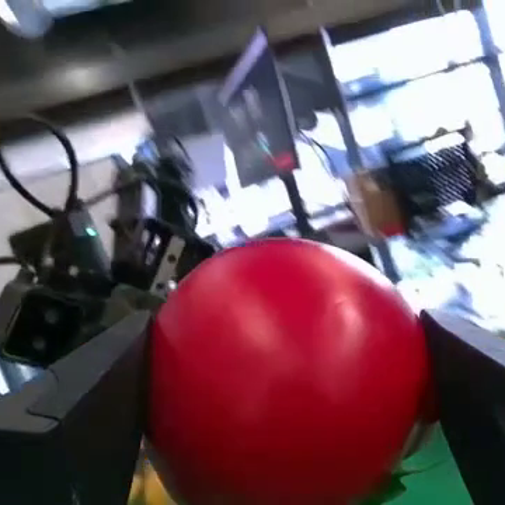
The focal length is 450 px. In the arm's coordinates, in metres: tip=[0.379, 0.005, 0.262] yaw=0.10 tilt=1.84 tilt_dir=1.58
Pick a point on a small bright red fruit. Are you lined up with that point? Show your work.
Small bright red fruit: pixel (291, 371)
Spot straight below the gripper: (300, 328)
Gap right in the image ≈ -0.004 m
Gap up in the image ≈ -0.024 m
Image right, in the arm's axes = (cos(yaw), sin(yaw)) = (cos(0.10), sin(0.10)) = (0.995, 0.100)
Image up, in the arm's axes = (-sin(yaw), cos(yaw)) = (-0.100, 0.995)
Move = gap right × image right + gap up × image up = -0.004 × (0.995, 0.100) + (-0.024) × (-0.100, 0.995) = (-0.002, -0.024) m
New position = tip + move = (0.379, 0.005) + (-0.002, -0.024) = (0.377, -0.019) m
Length of the move = √((-0.002)² + (-0.024)²) = 0.024 m
Lined up (within 0.02 m)? 0.024 ≥ 0.02, so no
